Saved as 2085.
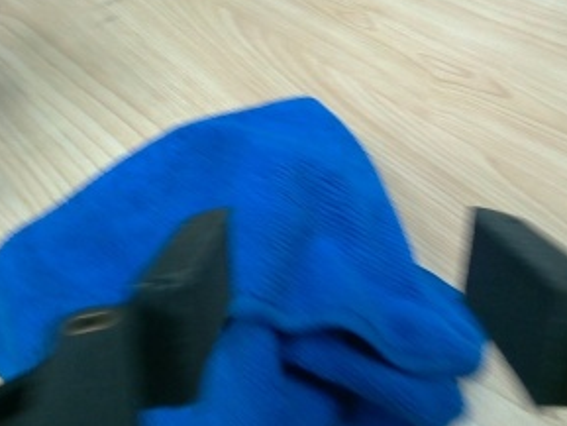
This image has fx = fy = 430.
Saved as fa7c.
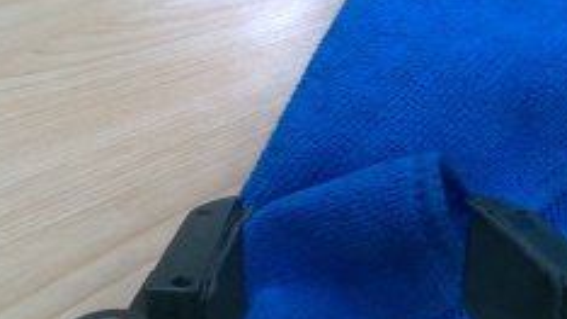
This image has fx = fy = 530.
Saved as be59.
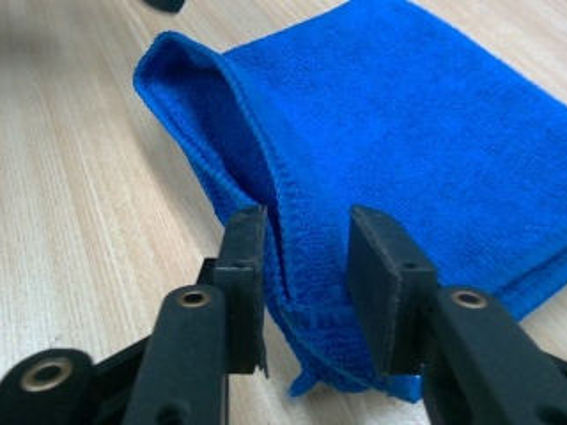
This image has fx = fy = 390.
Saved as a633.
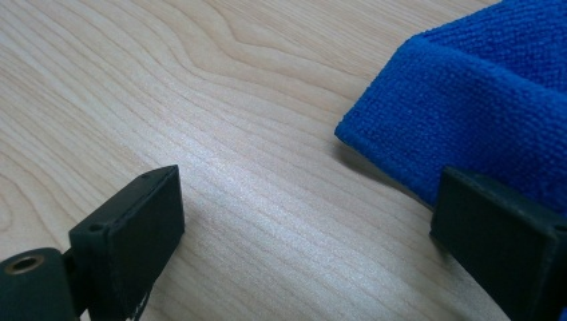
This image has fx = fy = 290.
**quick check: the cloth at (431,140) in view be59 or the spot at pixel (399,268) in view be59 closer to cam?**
spot at pixel (399,268) in view be59

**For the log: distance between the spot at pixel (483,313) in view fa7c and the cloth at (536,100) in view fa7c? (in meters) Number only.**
0.072

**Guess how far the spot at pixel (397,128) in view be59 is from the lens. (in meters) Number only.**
0.155

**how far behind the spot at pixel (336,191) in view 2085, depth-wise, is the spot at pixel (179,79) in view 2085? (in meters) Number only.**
0.108

